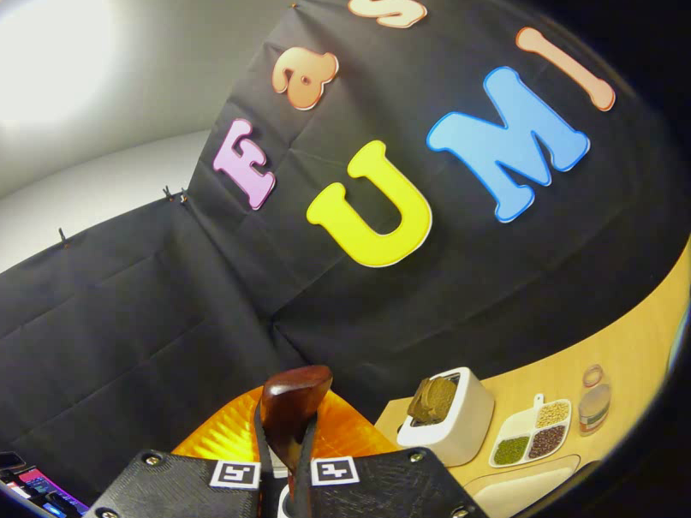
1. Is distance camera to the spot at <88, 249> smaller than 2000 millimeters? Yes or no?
yes
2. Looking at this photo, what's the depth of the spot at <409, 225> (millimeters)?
665 millimeters
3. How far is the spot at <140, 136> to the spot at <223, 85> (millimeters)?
917 millimeters
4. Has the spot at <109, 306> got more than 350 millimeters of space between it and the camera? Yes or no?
yes
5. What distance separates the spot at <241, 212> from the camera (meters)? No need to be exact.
0.91 meters
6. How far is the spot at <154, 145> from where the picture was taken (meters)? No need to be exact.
1.90 meters
